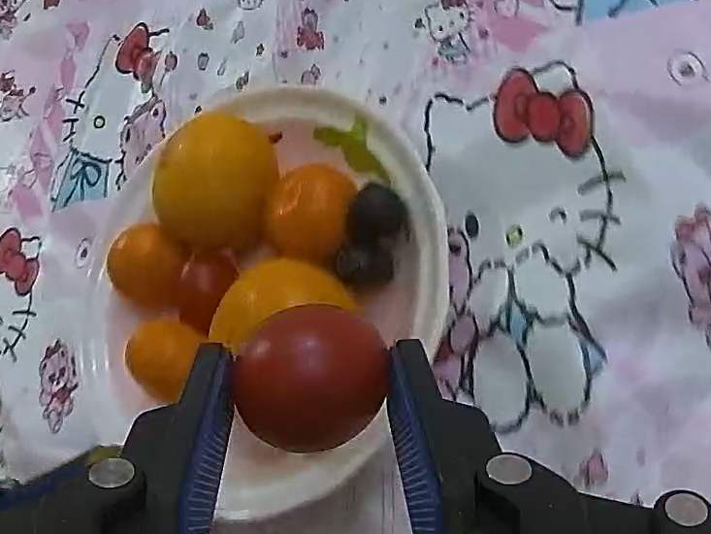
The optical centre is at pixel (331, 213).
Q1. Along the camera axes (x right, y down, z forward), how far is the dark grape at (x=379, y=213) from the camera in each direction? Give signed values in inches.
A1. 1.0, 0.1, 9.0

